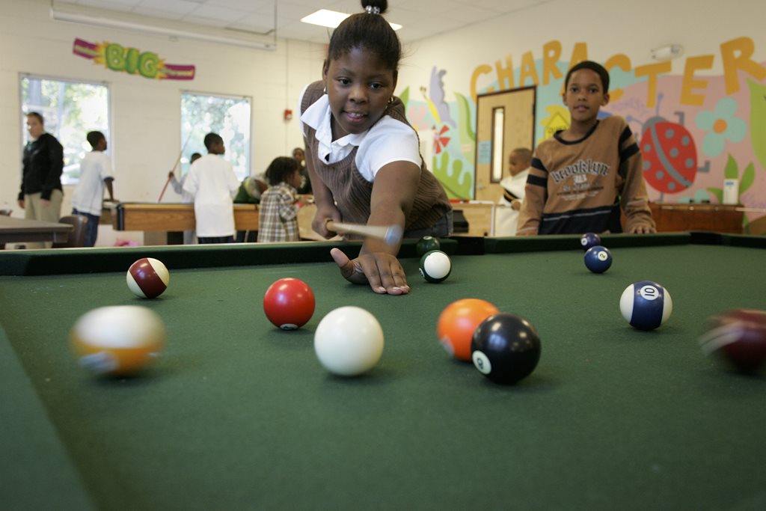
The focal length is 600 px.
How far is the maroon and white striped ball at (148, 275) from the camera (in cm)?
148.1
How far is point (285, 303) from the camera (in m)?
1.18
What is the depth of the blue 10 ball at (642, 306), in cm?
125.4
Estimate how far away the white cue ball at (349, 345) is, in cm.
89.6
